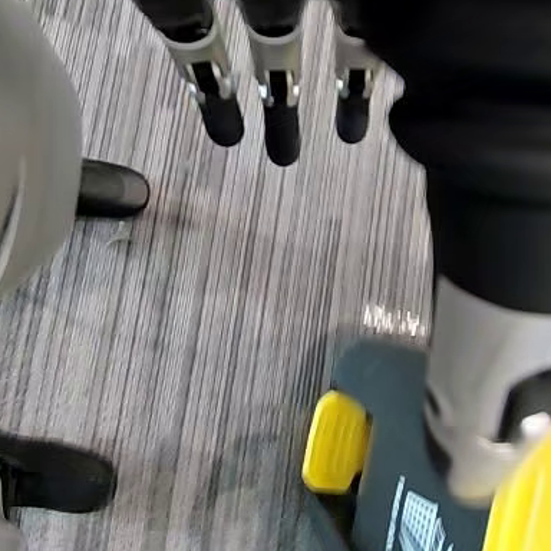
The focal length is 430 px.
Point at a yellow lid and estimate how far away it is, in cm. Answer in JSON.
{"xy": [339, 431], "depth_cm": 51.6}
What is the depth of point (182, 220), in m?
0.559
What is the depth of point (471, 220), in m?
0.084
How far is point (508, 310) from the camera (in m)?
0.092
